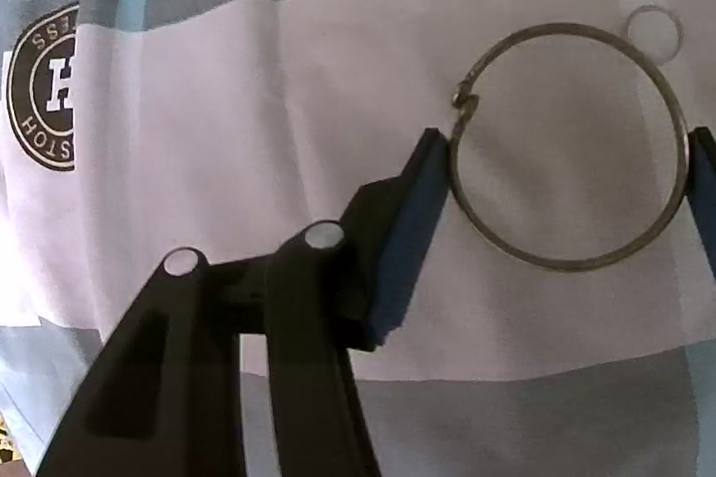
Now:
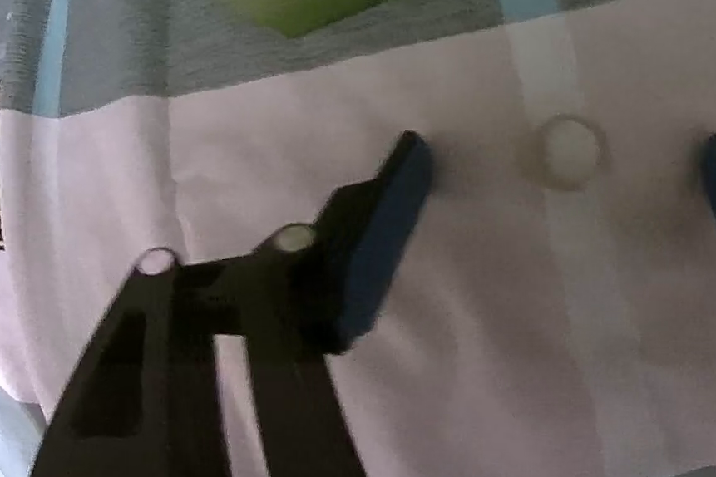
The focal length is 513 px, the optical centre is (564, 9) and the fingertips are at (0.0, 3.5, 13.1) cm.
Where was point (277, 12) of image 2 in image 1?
out of view
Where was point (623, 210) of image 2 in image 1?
[698, 83]
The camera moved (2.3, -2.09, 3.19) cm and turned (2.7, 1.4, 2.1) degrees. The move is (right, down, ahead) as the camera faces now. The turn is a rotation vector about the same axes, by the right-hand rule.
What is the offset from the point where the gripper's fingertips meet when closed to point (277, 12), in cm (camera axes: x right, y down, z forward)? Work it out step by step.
Match in image 1: out of view, so can't triangulate
Depth ~ 12.0 cm
Right of the camera ~ -7.6 cm
Down from the camera ~ 0.1 cm
From the fingertips = (right, down, depth) - fingertips = (-7.6, 0.1, 12.0) - (0.0, 3.5, 13.1) = (-7.6, -3.4, -1.1) cm
If I closed now, would that point be between the fingertips? no
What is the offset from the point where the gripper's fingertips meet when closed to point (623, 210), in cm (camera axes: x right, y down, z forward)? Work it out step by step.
Match in image 1: (698, 83)
Lens distortion: too large to triangulate
Depth ~ 11.7 cm
Right of the camera ~ 1.4 cm
Down from the camera ~ 4.9 cm
From the fingertips = (right, down, depth) - fingertips = (1.4, 4.9, 11.7) - (0.0, 3.5, 13.1) = (1.4, 1.4, -1.4) cm
If I closed now, would that point be between the fingertips? yes
